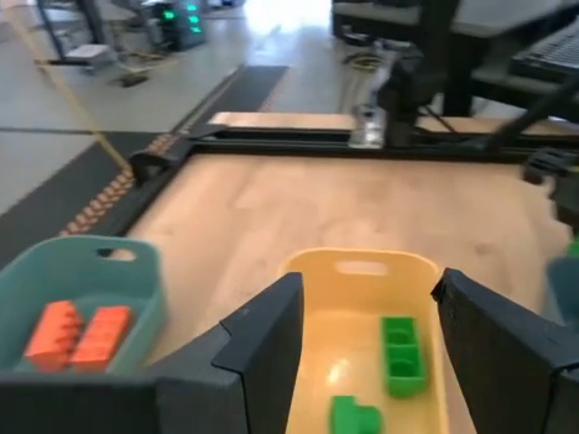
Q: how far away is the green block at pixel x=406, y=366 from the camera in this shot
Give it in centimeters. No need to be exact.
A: 34 centimeters
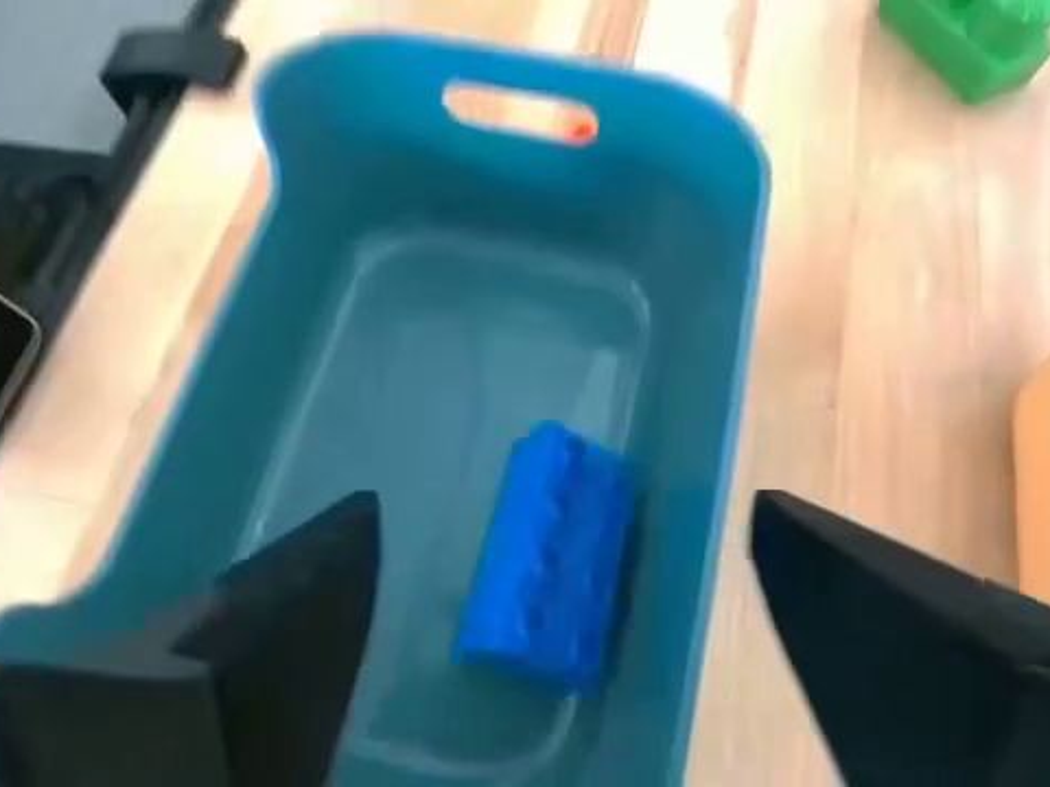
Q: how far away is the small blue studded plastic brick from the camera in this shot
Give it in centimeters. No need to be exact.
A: 19 centimeters
